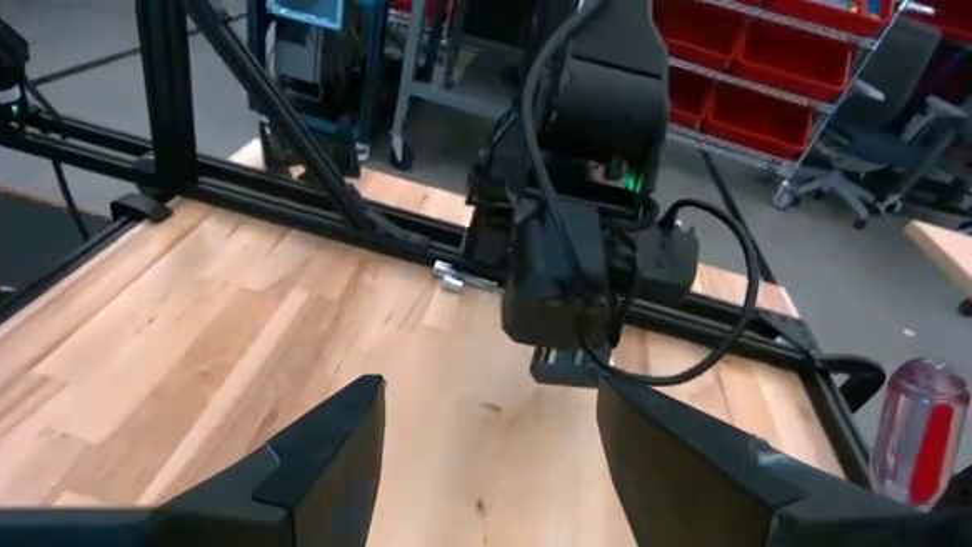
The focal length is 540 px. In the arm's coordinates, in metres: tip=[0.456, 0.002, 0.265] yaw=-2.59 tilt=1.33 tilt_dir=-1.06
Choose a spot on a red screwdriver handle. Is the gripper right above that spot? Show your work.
Red screwdriver handle: pixel (922, 424)
Spot straight below the gripper: below the image
Offset right in the image ≈ 0.215 m
Offset up in the image ≈ 0.084 m
Image right, in the arm's axes = (cos(yaw), sin(yaw)) = (cos(-2.59), sin(-2.59)) = (-0.852, -0.524)
Image up, in the arm's axes = (-sin(yaw), cos(yaw)) = (0.524, -0.852)
Move = offset right × image right + offset up × image up = 0.215 × (-0.852, -0.524) + 0.084 × (0.524, -0.852) = (-0.139, -0.184) m
New position = tip + move = (0.456, 0.002) + (-0.139, -0.184) = (0.317, -0.182) m
Distance to move = √((-0.139)² + (-0.184)²) = 0.231 m
Lined up (within 0.02 m)? 0.231 ≥ 0.02, so no
